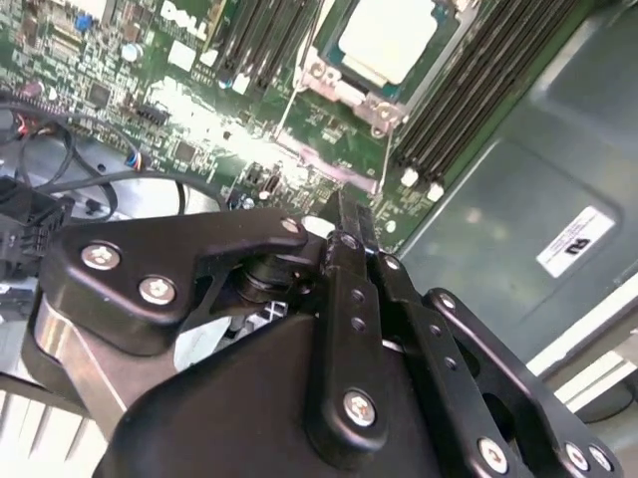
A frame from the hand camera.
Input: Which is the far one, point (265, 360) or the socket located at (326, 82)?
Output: socket located at (326, 82)
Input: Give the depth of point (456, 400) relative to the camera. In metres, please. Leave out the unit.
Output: 0.074
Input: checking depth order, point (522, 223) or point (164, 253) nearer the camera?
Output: point (164, 253)
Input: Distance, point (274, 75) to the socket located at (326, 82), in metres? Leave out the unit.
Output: 0.031
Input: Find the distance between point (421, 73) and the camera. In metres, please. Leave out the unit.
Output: 0.232
